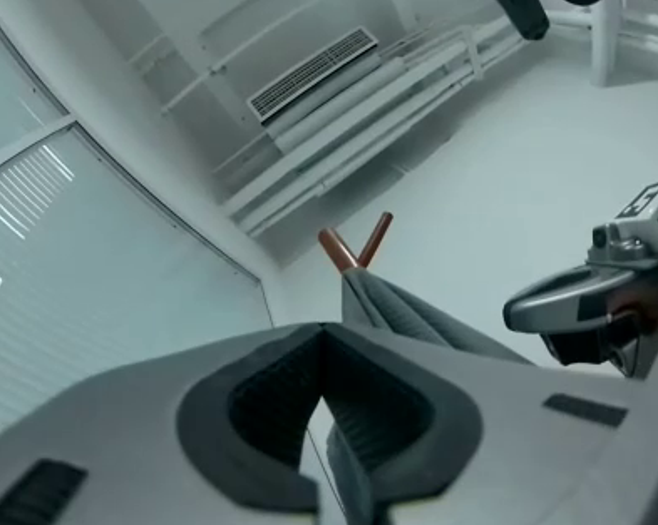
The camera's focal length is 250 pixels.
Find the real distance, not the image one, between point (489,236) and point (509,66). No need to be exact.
Around 182 centimeters.
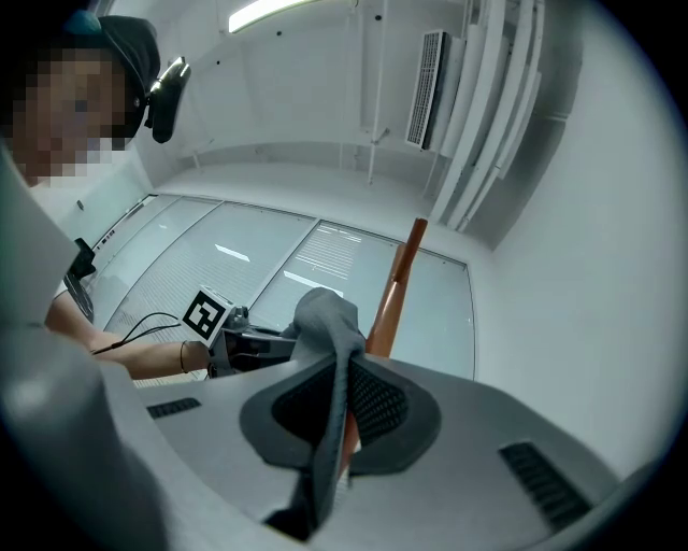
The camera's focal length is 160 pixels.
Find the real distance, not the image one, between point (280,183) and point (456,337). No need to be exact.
Around 188 centimeters.
